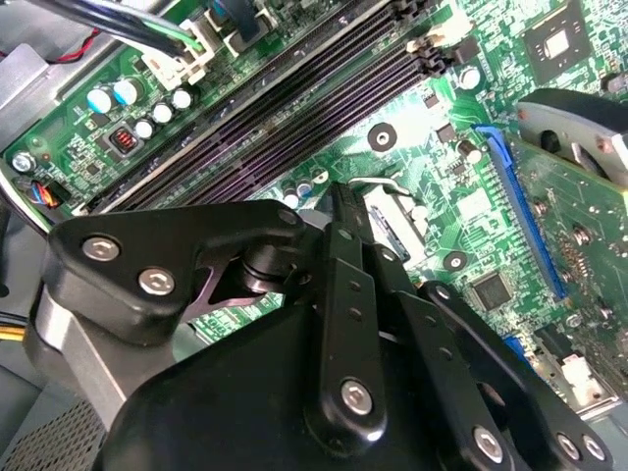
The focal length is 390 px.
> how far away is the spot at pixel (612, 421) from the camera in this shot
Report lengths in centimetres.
18.2 centimetres
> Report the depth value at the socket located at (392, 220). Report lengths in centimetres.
16.8 centimetres
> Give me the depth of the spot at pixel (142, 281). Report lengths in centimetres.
7.0 centimetres
